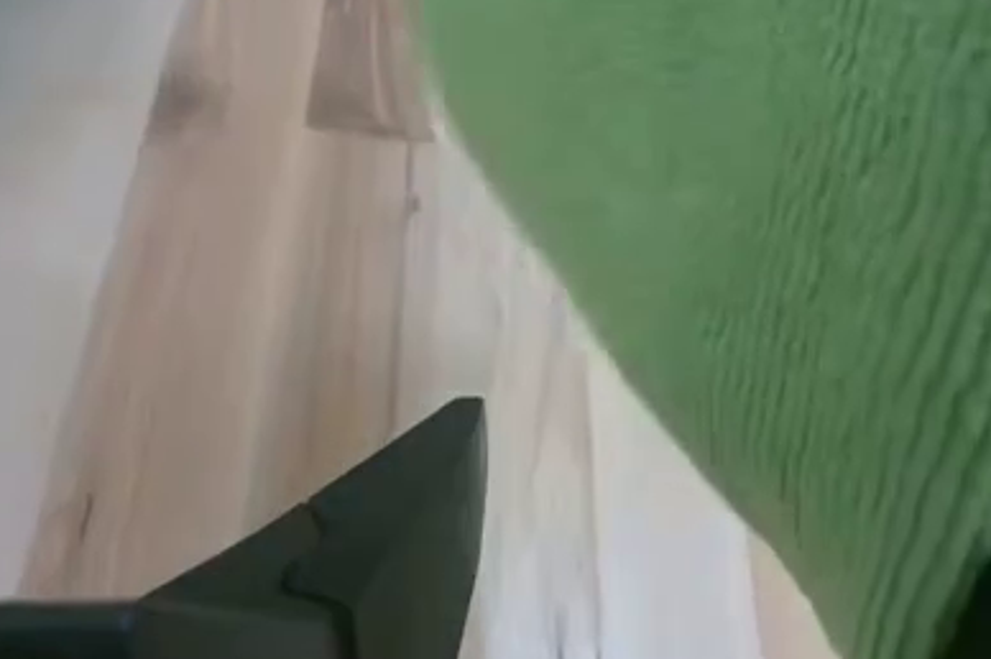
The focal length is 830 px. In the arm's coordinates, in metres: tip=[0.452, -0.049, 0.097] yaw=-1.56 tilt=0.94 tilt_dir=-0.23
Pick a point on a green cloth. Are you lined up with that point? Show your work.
Green cloth: pixel (882, 65)
Spot straight below the gripper: (651, 423)
Gap right in the picture ~ 0.002 m
Gap up in the picture ~ 0.016 m
Picture right, in the arm's axes = (cos(yaw), sin(yaw)) = (cos(-1.56), sin(-1.56)) = (0.011, -1.000)
Picture up, in the arm's axes = (-sin(yaw), cos(yaw)) = (1.000, 0.011)
Move = gap right * picture right + gap up * picture up = 0.002 * (0.011, -1.000) + 0.016 * (1.000, 0.011) = (0.016, -0.002) m
Target = tip + move = (0.452, -0.049) + (0.016, -0.002) = (0.468, -0.051) m
Distance to move = sqrt(0.016**2 + (-0.002)**2) = 0.016 m
Lined up (within 0.02 m)? 0.016 < 0.02, so yes
